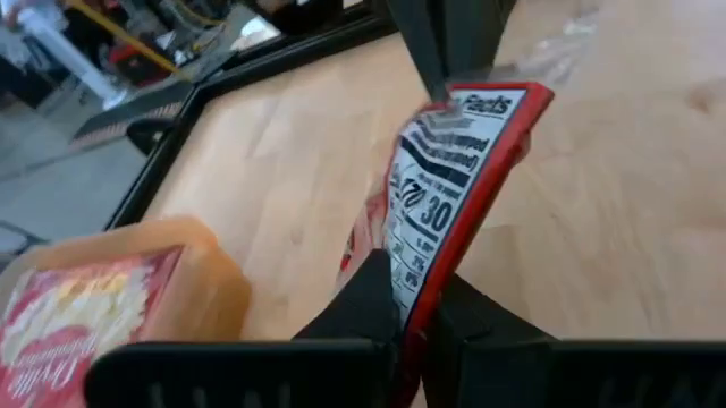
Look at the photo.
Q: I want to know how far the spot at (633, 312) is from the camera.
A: About 15.9 cm
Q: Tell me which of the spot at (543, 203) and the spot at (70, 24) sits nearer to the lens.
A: The spot at (543, 203)
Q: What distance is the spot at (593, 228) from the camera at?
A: About 18.8 cm
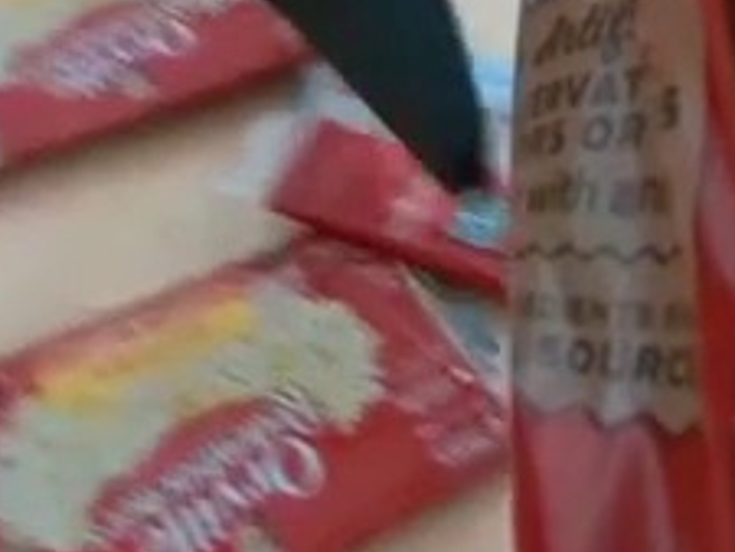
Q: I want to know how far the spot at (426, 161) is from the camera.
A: About 11.2 cm
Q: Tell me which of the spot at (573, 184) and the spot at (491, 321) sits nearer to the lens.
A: The spot at (573, 184)
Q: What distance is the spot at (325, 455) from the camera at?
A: About 30.2 cm
